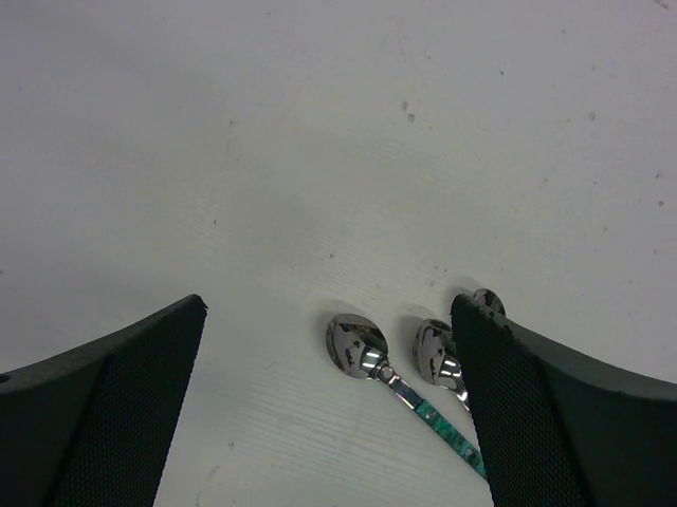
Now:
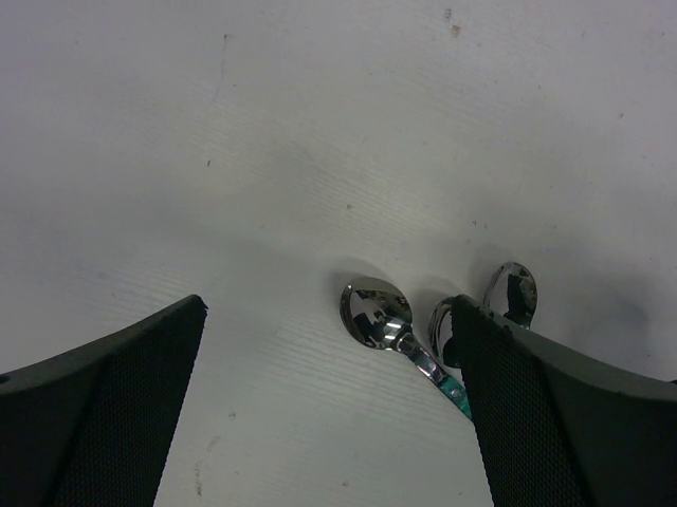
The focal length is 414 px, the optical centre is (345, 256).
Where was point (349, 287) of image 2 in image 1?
[333, 323]
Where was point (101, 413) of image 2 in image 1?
on the gripper
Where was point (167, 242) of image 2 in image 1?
[177, 288]
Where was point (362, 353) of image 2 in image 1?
[346, 382]
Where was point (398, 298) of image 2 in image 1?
[375, 331]
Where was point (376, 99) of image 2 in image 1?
[351, 170]
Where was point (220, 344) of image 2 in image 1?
[221, 378]
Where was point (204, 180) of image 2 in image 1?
[211, 235]
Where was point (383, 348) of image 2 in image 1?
[364, 377]
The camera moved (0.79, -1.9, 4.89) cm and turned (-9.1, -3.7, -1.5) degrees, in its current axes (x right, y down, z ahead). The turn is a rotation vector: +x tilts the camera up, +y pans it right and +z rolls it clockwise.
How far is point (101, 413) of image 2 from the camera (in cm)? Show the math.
In image 1: it moves with the camera, so can't triangulate
Depth by eye: about 9.1 cm
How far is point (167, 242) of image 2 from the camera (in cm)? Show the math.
In image 1: (177, 288)
Lens distortion: small
Without the rotation = (177, 288) rotated by (9.1, 3.7, 1.5) degrees = (207, 218)
Parallax in x = 207 - 167 = 40 px
Pixels from centre = 207 - 345 = -138 px
Depth = (focal length * move right - pixels from centre * move ahead) / parallax = (414 * 0.79 - (-138) * 4.89) / 40 = (327.06 - (-674.82)) / 40 = 1001.88 / 40 = 25.0 cm
